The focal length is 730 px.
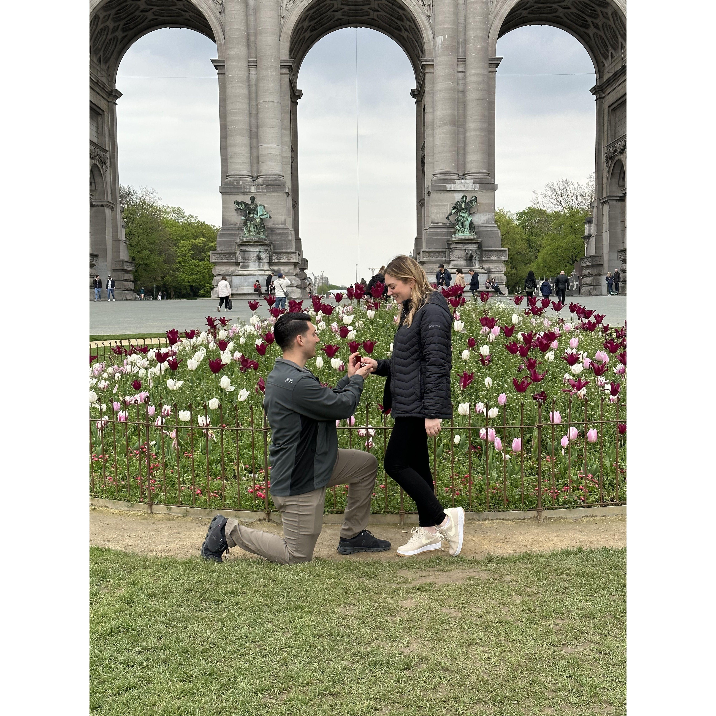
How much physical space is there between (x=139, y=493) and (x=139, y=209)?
253ft

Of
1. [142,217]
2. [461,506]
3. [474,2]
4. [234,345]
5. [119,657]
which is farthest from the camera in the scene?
[142,217]

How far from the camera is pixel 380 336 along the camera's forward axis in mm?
11641

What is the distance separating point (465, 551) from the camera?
5848 millimetres

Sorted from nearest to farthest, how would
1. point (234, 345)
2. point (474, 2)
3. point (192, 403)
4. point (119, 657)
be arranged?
point (119, 657)
point (192, 403)
point (234, 345)
point (474, 2)

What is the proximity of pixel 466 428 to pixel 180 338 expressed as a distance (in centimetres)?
780

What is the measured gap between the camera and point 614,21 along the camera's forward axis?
4153cm

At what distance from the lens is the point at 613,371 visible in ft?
32.9

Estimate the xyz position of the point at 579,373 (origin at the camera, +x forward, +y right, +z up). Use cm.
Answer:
(880, 267, -18)

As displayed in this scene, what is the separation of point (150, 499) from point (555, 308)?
6.27 m

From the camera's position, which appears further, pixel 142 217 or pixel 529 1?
pixel 142 217

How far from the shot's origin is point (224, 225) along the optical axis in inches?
1538

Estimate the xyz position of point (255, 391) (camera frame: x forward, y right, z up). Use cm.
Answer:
(925, -130, -43)

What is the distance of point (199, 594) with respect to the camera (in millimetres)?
4617

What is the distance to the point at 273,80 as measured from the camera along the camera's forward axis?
37.8m

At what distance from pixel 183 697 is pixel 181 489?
4.09m

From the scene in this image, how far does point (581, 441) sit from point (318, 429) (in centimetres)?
387

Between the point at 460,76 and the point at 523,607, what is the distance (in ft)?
125

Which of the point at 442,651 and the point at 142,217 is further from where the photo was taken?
the point at 142,217

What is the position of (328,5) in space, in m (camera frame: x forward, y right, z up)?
(43.09, -1.72, 20.81)

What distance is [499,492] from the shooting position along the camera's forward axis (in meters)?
7.11

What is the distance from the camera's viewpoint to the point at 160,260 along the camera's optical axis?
3059 inches

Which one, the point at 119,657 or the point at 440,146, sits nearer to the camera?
the point at 119,657
